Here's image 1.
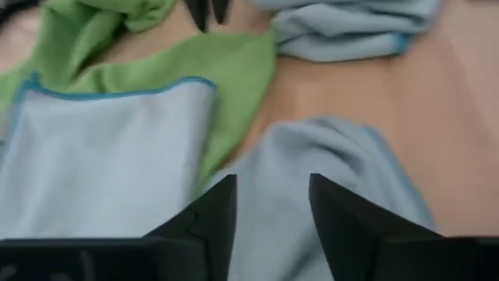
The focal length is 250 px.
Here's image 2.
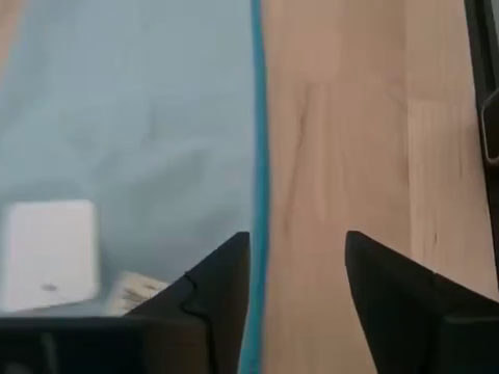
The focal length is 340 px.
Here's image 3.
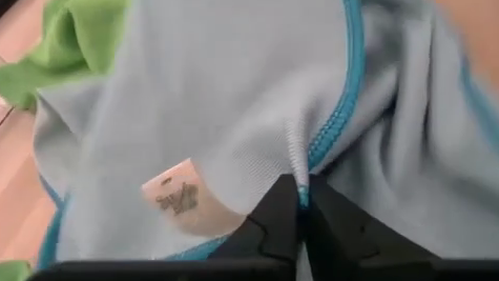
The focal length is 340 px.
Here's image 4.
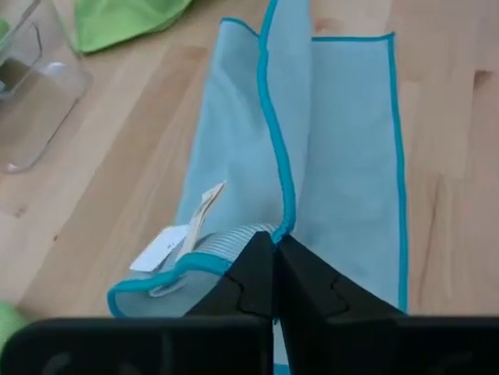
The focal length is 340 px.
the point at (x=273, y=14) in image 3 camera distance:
0.16 metres.
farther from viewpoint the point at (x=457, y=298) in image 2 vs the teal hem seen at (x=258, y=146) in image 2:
The teal hem seen at (x=258, y=146) in image 2.
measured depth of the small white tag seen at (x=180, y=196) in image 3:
0.14 metres.
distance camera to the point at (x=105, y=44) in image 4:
0.40 metres.
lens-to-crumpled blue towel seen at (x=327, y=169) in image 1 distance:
0.14 metres.
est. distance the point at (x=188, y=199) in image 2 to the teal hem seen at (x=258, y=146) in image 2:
0.06 metres.
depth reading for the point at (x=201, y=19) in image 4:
0.42 metres.
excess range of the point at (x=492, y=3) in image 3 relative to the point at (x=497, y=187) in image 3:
0.07 metres.
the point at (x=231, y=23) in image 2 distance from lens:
0.27 metres.
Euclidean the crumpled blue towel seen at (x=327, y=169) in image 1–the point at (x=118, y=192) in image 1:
0.15 metres.
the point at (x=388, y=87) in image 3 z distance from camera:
0.15 metres.
